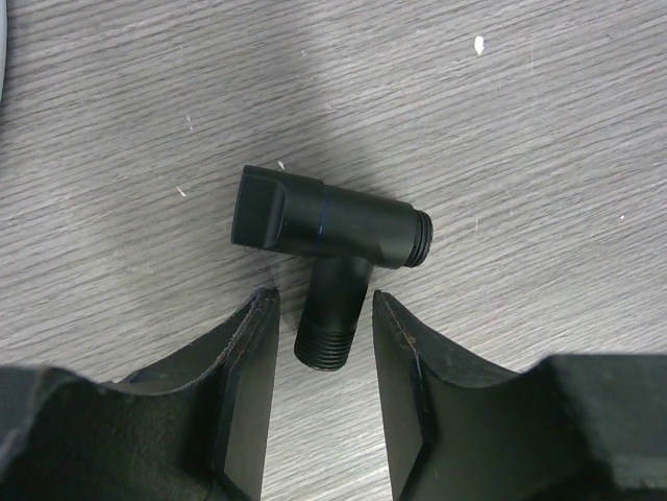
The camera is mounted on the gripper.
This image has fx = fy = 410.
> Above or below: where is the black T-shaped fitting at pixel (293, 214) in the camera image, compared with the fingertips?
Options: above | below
above
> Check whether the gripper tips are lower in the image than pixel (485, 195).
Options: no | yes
yes
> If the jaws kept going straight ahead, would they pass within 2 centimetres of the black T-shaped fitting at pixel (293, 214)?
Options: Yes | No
No
